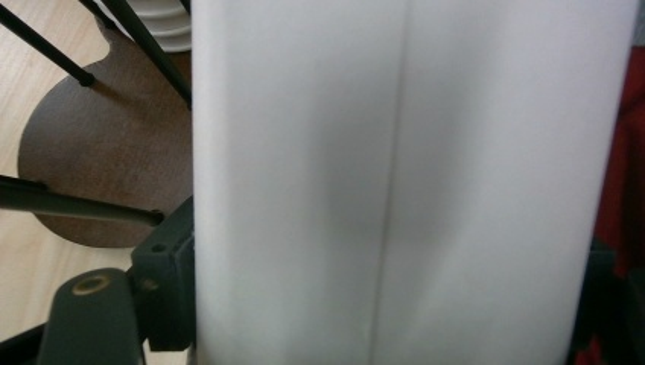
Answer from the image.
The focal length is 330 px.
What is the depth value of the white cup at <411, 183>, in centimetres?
Roughly 5.5 centimetres.

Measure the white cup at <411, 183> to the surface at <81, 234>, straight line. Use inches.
Somewhere around 6.9 inches.

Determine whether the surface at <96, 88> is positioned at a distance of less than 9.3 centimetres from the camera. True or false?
false

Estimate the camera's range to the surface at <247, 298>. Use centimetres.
It's about 6.0 centimetres away.

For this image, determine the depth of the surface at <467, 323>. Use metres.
Estimated at 0.060 metres.

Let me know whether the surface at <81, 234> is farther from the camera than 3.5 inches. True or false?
true

